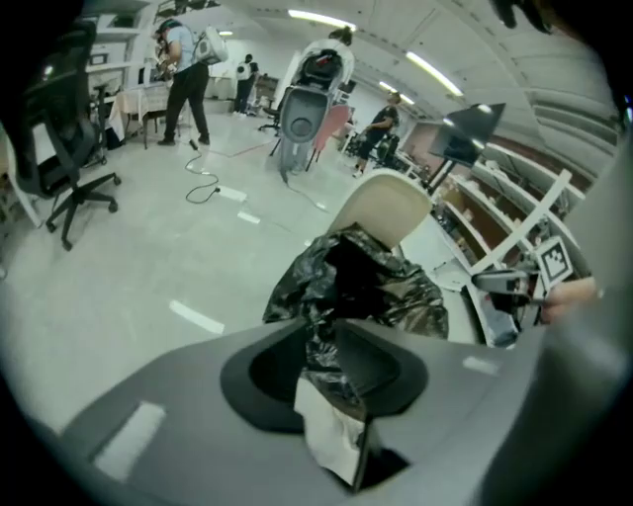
[request] How far into the scene is point <222, 195>, counting from the camera?
(A) 0.5 metres
(B) 0.9 metres
[reply] (B)
[request] Is it point <300, 213> or point <231, 276> that's closer to the camera?
(A) point <231, 276>
(B) point <300, 213>
[reply] (A)
[request] How far back from the lens is point <355, 122>?
(A) 0.7 metres
(B) 0.3 metres
(C) 3.0 metres
(D) 1.4 metres
[reply] (C)
[request] So how far away from us is point <346, 170> in this picture?
(A) 2.5 metres
(B) 7.8 metres
(C) 4.4 metres
(D) 1.4 metres
[reply] (A)
[request] I want to know how far point <300, 196> is from the camera.
(A) 1.3 metres
(B) 1.8 metres
(C) 0.9 metres
(D) 2.6 metres
[reply] (A)
[request] How far into the scene is point <326, 196>, counting from the camera?
(A) 0.2 metres
(B) 1.5 metres
(C) 0.4 metres
(D) 0.8 metres
[reply] (B)
